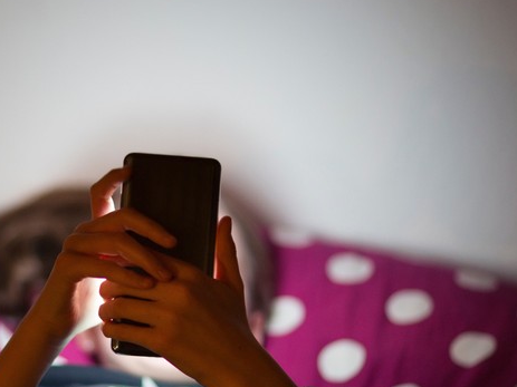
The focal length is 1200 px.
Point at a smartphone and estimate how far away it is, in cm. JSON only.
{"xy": [173, 211], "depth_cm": 89.5}
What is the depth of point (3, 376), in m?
0.92
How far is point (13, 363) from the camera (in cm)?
91.0
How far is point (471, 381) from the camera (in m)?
1.23
